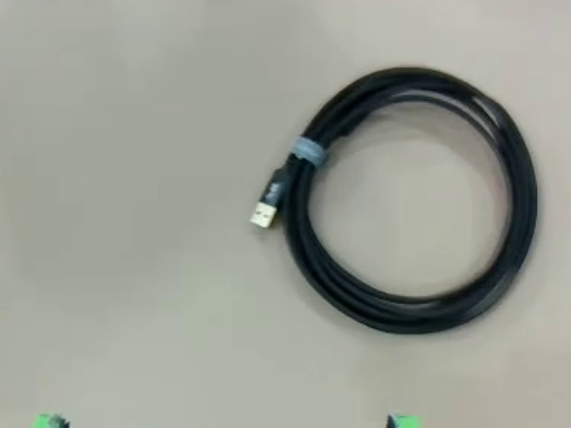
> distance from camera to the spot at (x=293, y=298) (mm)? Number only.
315
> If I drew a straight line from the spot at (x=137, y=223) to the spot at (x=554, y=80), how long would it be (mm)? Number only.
289
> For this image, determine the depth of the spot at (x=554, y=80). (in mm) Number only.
335
